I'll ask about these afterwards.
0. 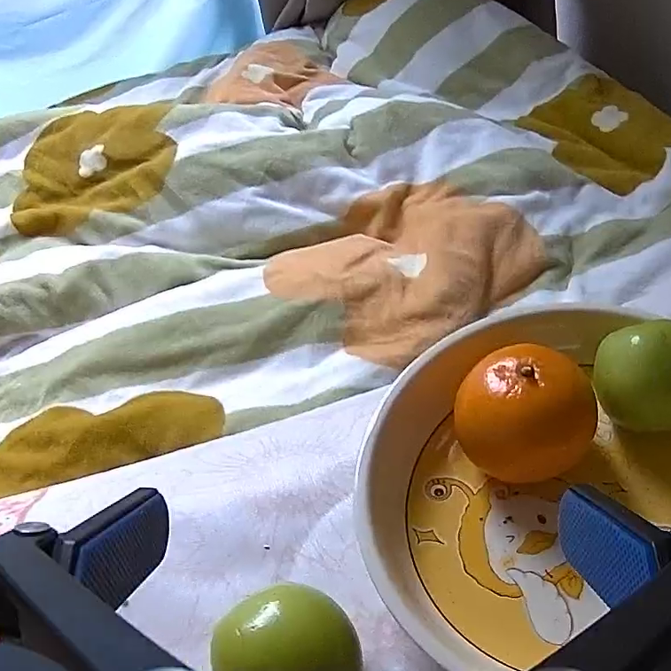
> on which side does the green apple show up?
right
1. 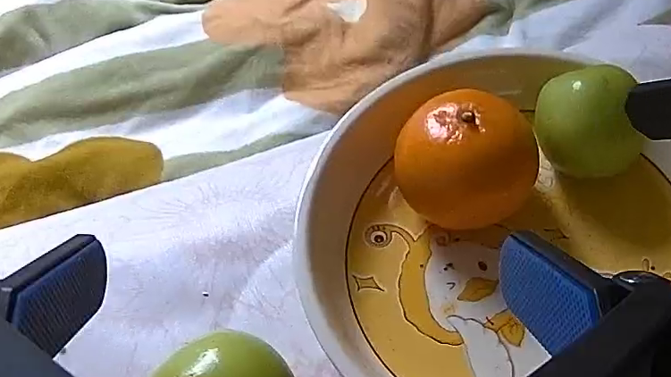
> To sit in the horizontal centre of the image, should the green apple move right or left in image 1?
left
